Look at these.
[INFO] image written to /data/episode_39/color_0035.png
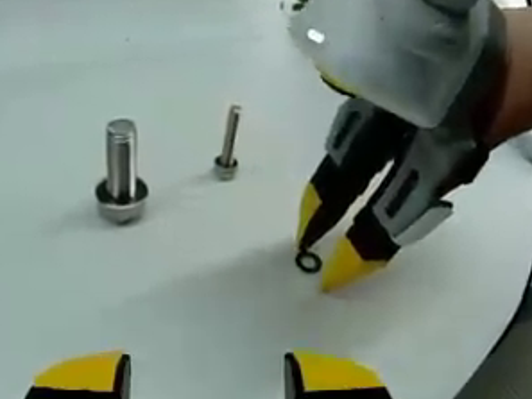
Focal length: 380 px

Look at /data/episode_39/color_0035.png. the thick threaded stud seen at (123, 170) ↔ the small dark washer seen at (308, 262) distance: 5.4 in
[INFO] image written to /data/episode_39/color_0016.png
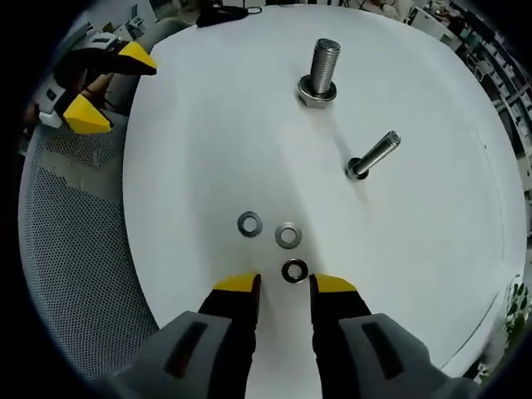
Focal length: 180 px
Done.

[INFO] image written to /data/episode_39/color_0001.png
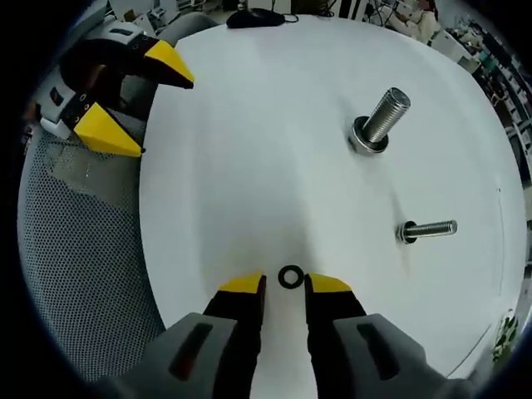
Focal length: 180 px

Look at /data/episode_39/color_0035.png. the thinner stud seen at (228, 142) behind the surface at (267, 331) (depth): 2.9 in
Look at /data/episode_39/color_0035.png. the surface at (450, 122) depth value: 5.7 in
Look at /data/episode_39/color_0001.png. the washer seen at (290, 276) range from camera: 4.8 in
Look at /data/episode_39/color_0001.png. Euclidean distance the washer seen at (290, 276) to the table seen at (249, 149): 4.3 in
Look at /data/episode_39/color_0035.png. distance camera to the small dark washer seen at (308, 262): 10.1 in
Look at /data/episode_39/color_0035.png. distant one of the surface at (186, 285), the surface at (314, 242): The surface at (314, 242)
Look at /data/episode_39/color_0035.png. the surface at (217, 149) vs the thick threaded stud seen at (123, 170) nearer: The thick threaded stud seen at (123, 170)
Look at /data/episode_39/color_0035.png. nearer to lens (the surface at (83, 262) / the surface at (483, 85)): The surface at (483, 85)
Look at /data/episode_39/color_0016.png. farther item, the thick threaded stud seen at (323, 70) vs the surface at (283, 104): The surface at (283, 104)
